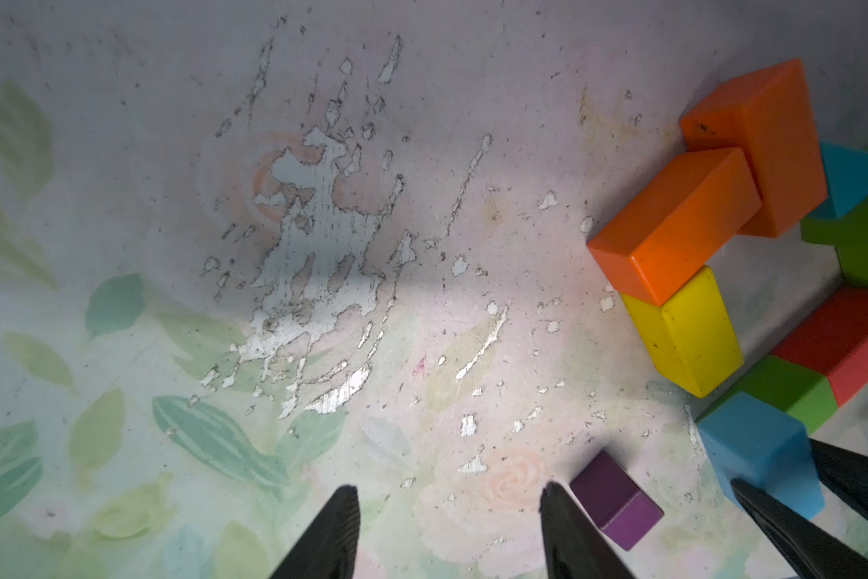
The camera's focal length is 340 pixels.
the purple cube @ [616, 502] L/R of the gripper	Right
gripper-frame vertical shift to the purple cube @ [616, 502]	8.4 cm down
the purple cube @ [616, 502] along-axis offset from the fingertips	4.7 cm
